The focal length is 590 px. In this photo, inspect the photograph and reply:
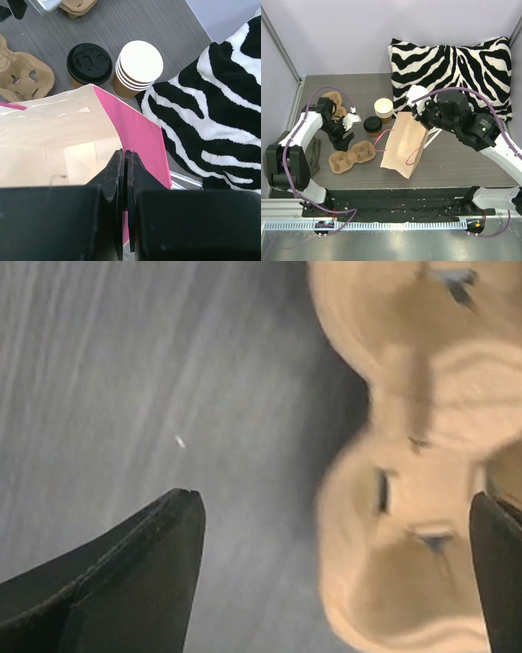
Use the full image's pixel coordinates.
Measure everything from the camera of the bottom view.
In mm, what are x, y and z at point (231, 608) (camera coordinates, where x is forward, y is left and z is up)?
(262, 12, -65)

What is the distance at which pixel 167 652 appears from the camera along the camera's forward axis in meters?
0.125

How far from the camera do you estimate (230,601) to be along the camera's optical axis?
260mm

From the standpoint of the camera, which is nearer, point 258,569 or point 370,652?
point 370,652

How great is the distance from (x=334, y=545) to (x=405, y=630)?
0.168 ft

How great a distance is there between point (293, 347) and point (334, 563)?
3.05 inches

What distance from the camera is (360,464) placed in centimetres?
18.5

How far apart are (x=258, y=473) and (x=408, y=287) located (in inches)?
3.56

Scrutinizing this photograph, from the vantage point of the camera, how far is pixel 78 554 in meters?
0.107

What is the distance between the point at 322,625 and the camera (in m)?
0.268

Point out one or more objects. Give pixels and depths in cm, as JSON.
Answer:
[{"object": "cup carrier", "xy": [483, 354], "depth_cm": 17.0}]

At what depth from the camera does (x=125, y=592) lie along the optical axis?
0.101 m

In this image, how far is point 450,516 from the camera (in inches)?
9.49

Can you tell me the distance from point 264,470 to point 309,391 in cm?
3.7

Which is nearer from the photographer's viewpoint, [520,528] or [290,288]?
[520,528]

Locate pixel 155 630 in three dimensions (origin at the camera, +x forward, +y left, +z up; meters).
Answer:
(0.117, 0.020, -0.033)

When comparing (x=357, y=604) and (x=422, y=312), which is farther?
(x=357, y=604)

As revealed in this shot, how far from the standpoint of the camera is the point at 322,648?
10.80 inches
